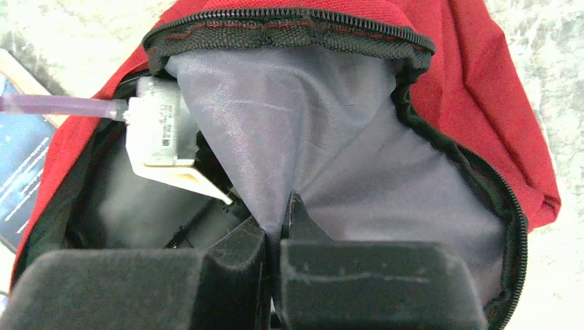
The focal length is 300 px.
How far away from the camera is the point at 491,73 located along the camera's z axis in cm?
26.6

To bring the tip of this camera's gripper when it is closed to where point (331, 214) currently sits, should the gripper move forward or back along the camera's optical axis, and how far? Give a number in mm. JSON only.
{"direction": "forward", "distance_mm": 36}

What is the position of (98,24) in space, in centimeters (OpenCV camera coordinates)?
(-19.8, -13.9, 29.4)

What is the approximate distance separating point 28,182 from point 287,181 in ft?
1.006

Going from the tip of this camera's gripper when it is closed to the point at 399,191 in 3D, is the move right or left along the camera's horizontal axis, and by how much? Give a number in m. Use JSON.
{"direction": "right", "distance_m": 0.080}

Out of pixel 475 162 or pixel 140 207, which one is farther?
pixel 475 162

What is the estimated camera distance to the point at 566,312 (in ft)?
1.108

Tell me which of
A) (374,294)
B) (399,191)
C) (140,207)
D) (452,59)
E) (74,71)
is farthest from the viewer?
(74,71)

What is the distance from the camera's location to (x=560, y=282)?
33.3 cm

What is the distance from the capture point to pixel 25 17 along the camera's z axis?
0.960 feet

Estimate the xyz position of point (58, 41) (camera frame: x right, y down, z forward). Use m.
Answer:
(-0.240, -0.122, 0.296)

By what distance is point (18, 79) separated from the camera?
0.299 metres

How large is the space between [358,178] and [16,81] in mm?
352

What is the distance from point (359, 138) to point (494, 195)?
0.124m

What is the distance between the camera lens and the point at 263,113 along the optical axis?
13.4 cm

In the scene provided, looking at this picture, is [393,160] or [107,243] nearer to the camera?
[107,243]

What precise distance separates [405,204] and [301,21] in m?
0.148

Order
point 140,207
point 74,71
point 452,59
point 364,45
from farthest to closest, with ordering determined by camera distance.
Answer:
point 74,71 > point 452,59 > point 140,207 > point 364,45

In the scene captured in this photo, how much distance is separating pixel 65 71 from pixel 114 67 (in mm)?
50

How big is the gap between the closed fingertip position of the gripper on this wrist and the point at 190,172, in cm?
4.9

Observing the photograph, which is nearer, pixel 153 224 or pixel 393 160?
pixel 153 224

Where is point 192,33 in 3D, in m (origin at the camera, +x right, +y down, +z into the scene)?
(-0.045, -0.055, 0.126)

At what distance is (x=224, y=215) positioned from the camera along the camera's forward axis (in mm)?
186

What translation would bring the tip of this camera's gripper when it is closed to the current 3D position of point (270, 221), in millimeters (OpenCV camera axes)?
(-3, 1, -47)

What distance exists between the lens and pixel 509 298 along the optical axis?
0.742 ft

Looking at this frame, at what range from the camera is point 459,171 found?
244 millimetres

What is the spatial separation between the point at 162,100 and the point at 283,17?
6.6 cm
